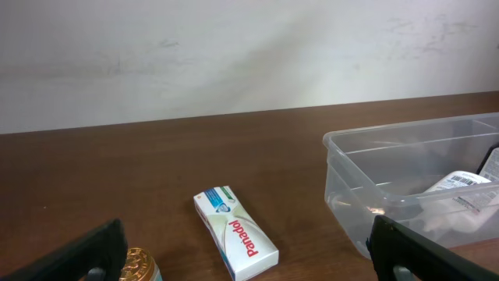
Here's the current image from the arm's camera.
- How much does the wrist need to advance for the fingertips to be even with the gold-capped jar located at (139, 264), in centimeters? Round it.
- 8 cm.
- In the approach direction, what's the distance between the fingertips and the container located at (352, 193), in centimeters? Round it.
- 15 cm.
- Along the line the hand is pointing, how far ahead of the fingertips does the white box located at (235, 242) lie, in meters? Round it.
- 0.12 m.
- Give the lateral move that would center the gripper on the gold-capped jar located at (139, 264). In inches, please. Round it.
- Left by 4 in.
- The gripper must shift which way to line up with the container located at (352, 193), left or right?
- Right.
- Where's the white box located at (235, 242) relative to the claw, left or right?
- Left.
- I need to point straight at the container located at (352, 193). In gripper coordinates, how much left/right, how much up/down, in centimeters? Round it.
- Right by 11 cm, down by 10 cm.
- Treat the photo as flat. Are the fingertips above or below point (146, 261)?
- Above.
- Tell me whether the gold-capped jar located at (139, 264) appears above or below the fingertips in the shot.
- Below.
